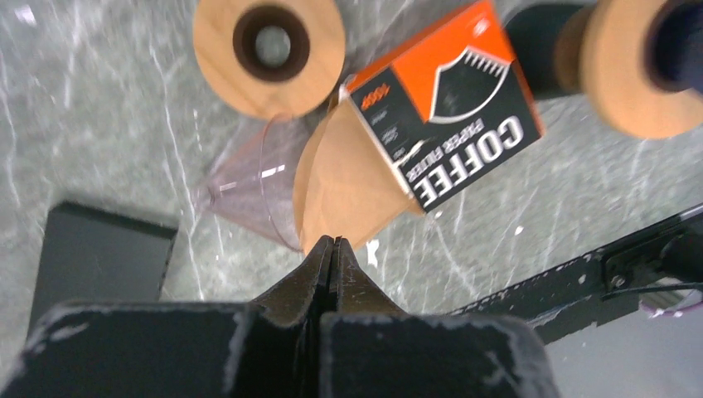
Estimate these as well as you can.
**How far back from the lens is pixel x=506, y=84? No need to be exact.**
30 cm.

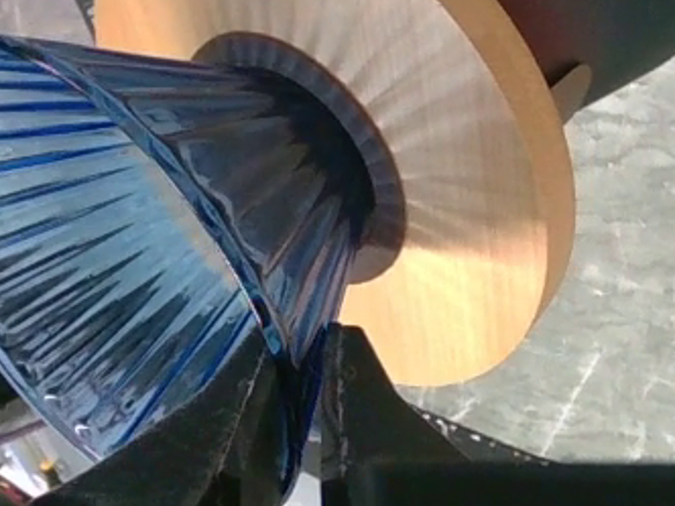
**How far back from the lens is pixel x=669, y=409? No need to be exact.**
37 cm.

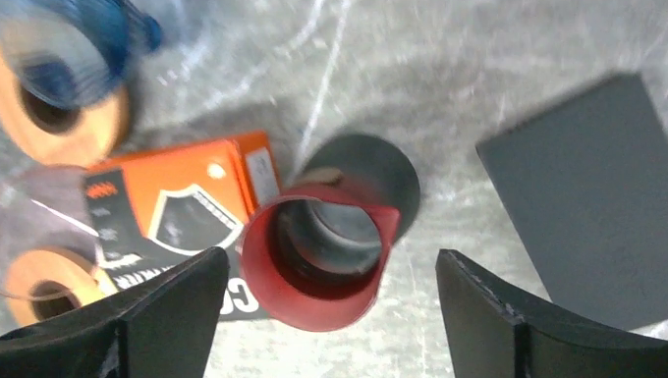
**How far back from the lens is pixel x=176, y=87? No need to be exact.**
34 cm.

